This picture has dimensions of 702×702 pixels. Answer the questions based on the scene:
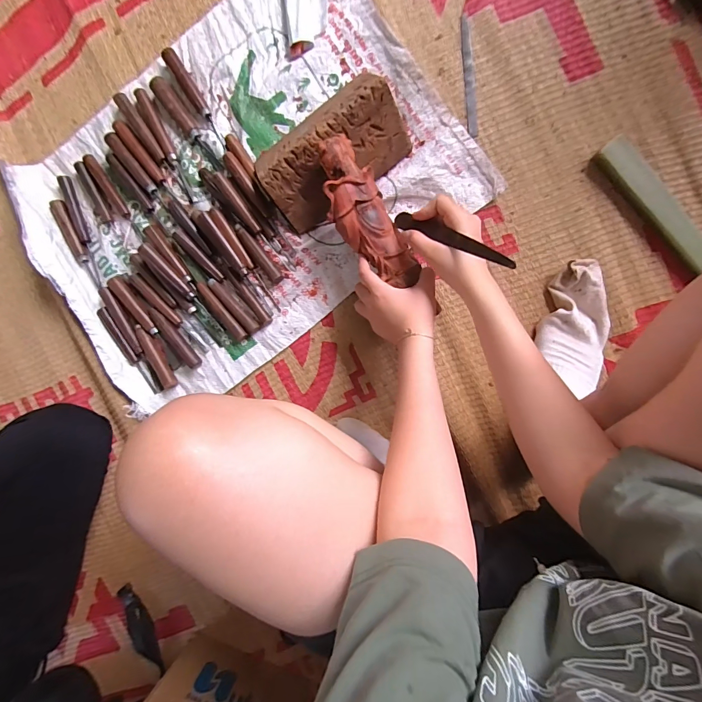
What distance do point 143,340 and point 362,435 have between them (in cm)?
39.2

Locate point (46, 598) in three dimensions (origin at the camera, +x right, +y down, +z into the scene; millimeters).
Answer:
(-460, 374, 555)

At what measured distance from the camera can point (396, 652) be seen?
0.207 metres

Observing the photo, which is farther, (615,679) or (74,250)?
(74,250)

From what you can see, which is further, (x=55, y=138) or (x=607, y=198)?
(x=55, y=138)

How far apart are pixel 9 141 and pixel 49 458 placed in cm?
52.7

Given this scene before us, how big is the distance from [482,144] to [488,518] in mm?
543

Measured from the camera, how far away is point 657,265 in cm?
51.3

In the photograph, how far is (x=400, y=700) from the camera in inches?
7.48

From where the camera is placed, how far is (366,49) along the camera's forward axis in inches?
20.64

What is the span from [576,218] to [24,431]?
863mm

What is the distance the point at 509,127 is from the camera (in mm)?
520

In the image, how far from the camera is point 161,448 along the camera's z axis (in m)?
0.251

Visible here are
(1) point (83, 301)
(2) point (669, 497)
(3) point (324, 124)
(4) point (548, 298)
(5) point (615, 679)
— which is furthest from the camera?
(1) point (83, 301)

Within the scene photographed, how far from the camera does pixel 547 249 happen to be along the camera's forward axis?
20.42 inches

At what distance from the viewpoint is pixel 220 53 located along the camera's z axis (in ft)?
1.825

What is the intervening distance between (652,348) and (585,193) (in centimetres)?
31.8

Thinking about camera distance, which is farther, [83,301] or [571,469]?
[83,301]

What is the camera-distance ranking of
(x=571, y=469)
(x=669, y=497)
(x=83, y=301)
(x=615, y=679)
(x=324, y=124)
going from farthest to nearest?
(x=83, y=301) > (x=324, y=124) > (x=571, y=469) > (x=669, y=497) > (x=615, y=679)

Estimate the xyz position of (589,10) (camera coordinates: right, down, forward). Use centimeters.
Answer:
(32.1, -45.8, 49.3)

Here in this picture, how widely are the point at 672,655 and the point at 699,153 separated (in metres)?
0.591

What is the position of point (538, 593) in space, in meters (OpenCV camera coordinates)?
(0.139, 0.179, 0.271)

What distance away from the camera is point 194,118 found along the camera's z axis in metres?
0.572
